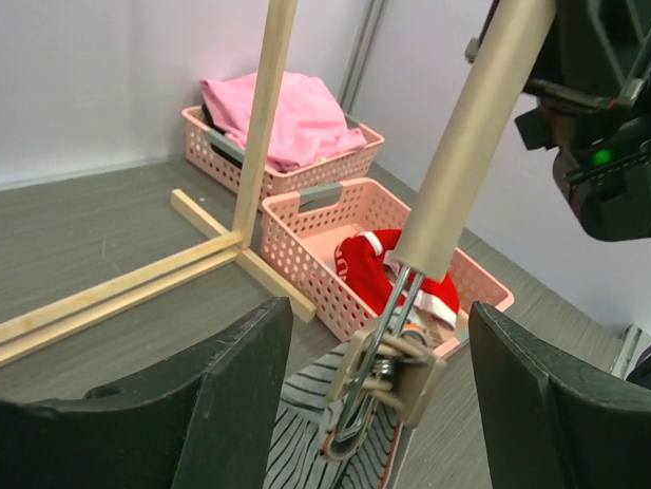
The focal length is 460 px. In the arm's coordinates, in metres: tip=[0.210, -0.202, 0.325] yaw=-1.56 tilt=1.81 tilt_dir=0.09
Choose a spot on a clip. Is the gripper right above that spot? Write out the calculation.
Clip: at (391, 375)
Where the gripper would land: (377, 310)
Error right in the picture ≈ 0.005 m
Error up in the picture ≈ -0.025 m
Picture right, in the arm's axes = (cos(yaw), sin(yaw)) = (cos(-1.56), sin(-1.56)) = (0.011, -1.000)
Picture up, in the arm's axes = (-sin(yaw), cos(yaw)) = (1.000, 0.011)
Move = error right · picture right + error up · picture up = 0.005 · (0.011, -1.000) + (-0.025) · (1.000, 0.011) = (-0.025, -0.005) m
New position = tip + move = (0.210, -0.202) + (-0.025, -0.005) = (0.185, -0.207) m
Length of the move = √((-0.025)² + (-0.005)²) = 0.025 m
Lined up (within 0.02 m)? 0.025 ≥ 0.02, so no
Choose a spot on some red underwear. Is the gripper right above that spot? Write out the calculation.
Red underwear: at (365, 264)
Where the gripper would land: (377, 310)
Error right in the picture ≈ 0.049 m, ignoring height (the point only appears left of the landing spot because of the viewpoint)
Error up in the picture ≈ 0.317 m
Picture right, in the arm's axes = (cos(yaw), sin(yaw)) = (cos(-1.56), sin(-1.56)) = (0.011, -1.000)
Picture up, in the arm's axes = (-sin(yaw), cos(yaw)) = (1.000, 0.011)
Move = error right · picture right + error up · picture up = 0.049 · (0.011, -1.000) + 0.317 · (1.000, 0.011) = (0.318, -0.046) m
New position = tip + move = (0.210, -0.202) + (0.318, -0.046) = (0.528, -0.248) m
Length of the move = √(0.318² + (-0.046)²) = 0.321 m
Lined up (within 0.02 m)? 0.321 ≥ 0.02, so no
